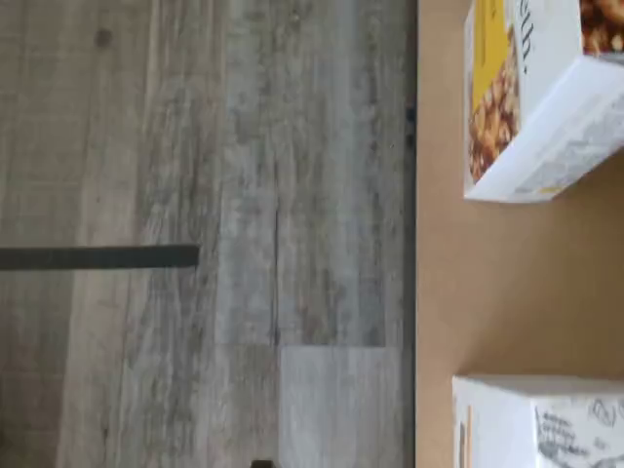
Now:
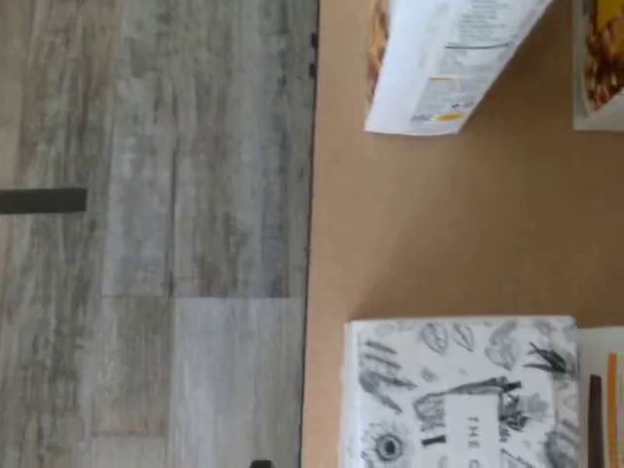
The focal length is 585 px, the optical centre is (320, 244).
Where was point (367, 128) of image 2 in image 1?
[466, 195]
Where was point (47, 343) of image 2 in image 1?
[165, 388]
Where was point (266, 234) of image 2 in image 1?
[362, 287]
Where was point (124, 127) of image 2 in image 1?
[231, 190]
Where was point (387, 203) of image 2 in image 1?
[487, 263]
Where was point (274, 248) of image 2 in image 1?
[369, 299]
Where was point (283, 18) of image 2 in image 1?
[372, 88]
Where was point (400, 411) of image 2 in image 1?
out of view
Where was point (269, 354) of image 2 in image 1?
[368, 399]
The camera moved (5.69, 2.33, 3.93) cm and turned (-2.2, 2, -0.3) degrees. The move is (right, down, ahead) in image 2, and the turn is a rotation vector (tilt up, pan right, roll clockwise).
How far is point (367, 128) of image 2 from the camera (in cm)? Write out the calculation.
In image 1: (466, 195)
Lens distortion: small
Without the rotation = (466, 195) rotated by (2.2, -2, 0.3) degrees = (445, 173)
Shift in x = 445 - 367 = 78 px
Pixels from centre = 445 - 320 = 125 px
Depth = (focal length * move right - pixels from centre * move ahead) / shift = (585 * 5.69 - 125 * 3.93) / 78 = (3328.65 - 491.25) / 78 = 2837.4 / 78 = 36.4 cm
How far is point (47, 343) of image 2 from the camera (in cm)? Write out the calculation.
In image 1: (165, 388)
Lens distortion: small
Without the rotation = (165, 388) rotated by (2.2, -2, 0.3) degrees = (144, 365)
Shift in x = 144 - 47 = 97 px
Pixels from centre = 144 - 320 = -176 px
Depth = (focal length * move right - pixels from centre * move ahead) / shift = (585 * 5.69 - (-176) * 3.93) / 97 = (3328.65 - (-691.68)) / 97 = 4020.33 / 97 = 41.4 cm
